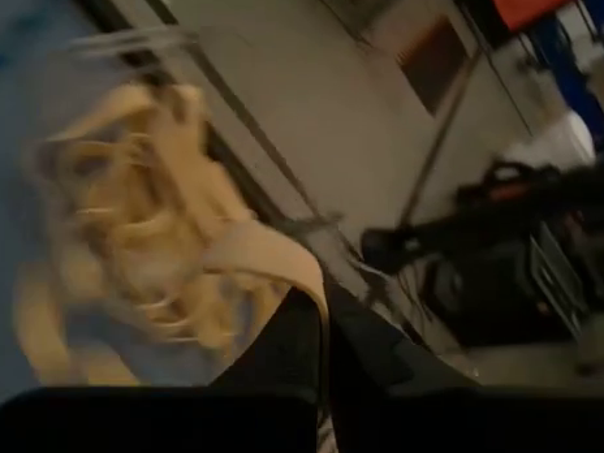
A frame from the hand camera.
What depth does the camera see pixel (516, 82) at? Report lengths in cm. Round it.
450 cm.
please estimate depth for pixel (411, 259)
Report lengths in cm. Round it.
194 cm.
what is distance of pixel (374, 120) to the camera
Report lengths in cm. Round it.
238 cm.
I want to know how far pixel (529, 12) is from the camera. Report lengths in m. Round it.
3.96 m.
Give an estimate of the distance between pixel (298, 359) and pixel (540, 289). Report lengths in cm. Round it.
203 cm.
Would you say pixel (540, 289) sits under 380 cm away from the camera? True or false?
True.
